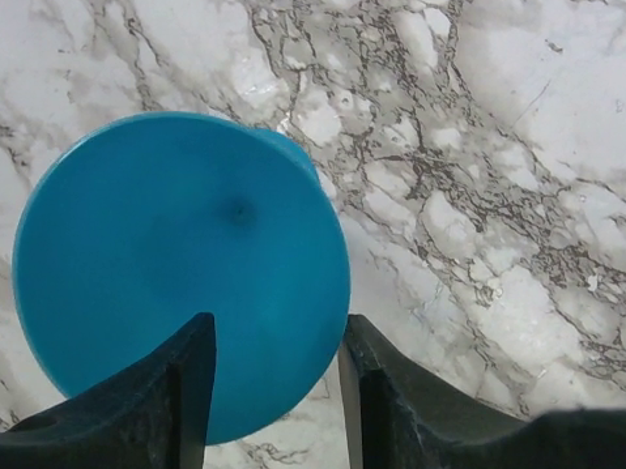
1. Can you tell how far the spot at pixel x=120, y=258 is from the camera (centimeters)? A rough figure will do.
15 centimeters
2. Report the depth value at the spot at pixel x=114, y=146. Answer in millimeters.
135 millimeters
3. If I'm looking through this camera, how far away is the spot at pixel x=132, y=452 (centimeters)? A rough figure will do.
7 centimeters
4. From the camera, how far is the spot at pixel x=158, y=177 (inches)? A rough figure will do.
6 inches
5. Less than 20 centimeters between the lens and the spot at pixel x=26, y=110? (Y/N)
N
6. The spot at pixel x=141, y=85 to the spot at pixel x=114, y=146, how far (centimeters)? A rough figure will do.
17 centimeters
